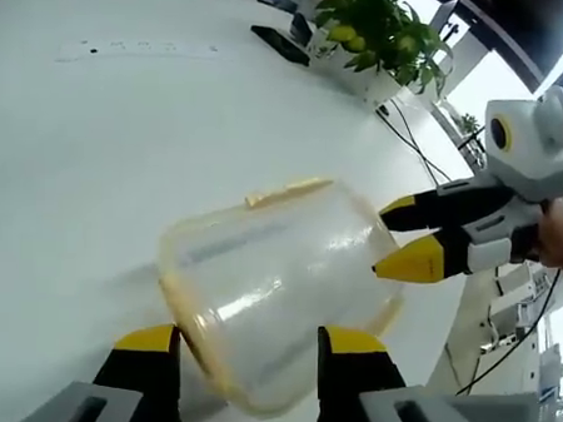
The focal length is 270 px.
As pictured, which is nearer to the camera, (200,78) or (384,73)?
(200,78)

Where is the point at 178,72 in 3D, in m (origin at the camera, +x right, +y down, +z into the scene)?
(-0.134, -0.187, 0.300)

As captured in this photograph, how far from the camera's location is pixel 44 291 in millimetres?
113

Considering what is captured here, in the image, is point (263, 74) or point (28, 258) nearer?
point (28, 258)

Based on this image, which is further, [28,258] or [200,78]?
[200,78]

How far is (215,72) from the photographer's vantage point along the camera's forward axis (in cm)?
34.6

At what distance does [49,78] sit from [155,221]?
0.226 metres

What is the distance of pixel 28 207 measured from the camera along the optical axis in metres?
0.127

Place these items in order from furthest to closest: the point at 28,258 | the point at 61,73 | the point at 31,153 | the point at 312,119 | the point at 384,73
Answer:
the point at 384,73 > the point at 312,119 > the point at 61,73 > the point at 31,153 > the point at 28,258

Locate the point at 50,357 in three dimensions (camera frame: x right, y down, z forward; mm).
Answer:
(-136, 92, 95)

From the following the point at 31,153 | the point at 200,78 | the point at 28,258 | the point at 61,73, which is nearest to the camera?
the point at 28,258

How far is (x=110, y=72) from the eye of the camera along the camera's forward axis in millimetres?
236

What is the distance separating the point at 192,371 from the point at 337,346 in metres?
0.109

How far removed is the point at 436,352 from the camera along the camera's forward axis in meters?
0.293

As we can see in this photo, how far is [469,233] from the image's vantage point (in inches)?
5.60

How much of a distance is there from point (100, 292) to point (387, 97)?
68.1 centimetres

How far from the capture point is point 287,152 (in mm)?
324

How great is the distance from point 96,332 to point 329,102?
52.7 centimetres

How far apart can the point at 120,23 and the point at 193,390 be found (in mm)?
516

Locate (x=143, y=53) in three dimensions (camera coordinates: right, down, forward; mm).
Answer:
(-188, -223, 286)

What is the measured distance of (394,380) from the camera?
68 millimetres

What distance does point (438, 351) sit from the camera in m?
0.297

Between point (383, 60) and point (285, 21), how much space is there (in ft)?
1.592
